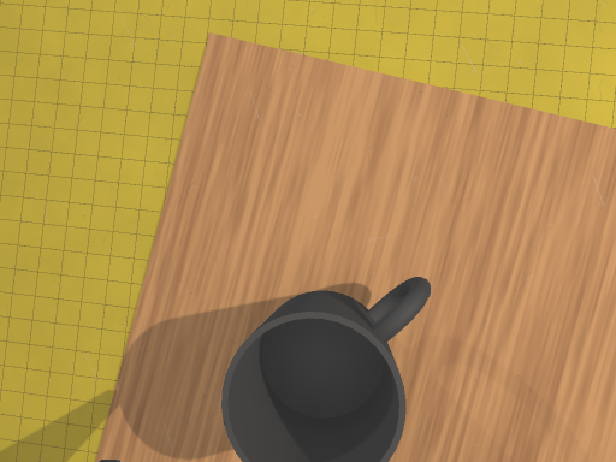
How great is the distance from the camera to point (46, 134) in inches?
13.28

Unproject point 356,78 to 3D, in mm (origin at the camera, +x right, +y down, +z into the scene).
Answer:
(31, -98, 320)

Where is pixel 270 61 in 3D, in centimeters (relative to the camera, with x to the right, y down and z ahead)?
(-2.5, -11.1, 32.4)

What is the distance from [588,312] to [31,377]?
364 millimetres

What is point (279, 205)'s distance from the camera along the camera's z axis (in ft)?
1.056

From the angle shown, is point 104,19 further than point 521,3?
Yes

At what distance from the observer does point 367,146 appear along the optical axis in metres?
0.318

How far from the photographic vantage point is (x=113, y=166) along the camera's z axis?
333 millimetres

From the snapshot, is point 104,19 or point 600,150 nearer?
point 600,150

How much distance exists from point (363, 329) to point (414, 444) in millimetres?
135

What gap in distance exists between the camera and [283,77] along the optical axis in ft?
1.061

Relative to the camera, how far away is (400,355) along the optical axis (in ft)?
1.030

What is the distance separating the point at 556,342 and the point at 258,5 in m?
0.288

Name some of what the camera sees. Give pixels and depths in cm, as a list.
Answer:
- mug (321, 379): 31.3 cm

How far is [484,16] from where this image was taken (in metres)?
0.316

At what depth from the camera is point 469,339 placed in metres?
0.311

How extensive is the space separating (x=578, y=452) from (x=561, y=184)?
0.543ft
